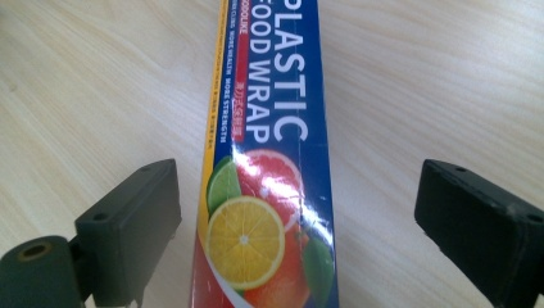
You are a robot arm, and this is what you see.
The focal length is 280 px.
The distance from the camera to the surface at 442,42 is 8 inches.
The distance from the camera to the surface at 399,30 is 8 inches.
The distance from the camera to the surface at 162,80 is 8 inches.
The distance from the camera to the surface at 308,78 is 5 inches.
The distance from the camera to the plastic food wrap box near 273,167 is 4 inches.
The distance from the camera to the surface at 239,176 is 4 inches.
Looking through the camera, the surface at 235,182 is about 4 inches away.
